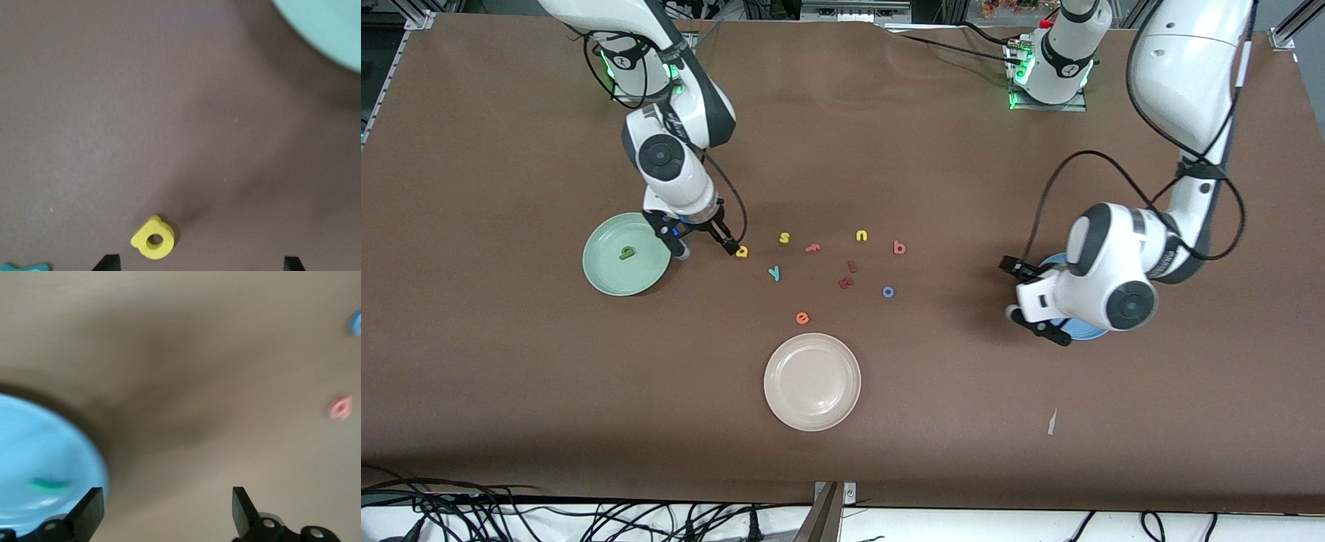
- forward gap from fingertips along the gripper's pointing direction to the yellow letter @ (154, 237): 1.5 inches.
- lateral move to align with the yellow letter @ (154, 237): Left 1.5 inches.
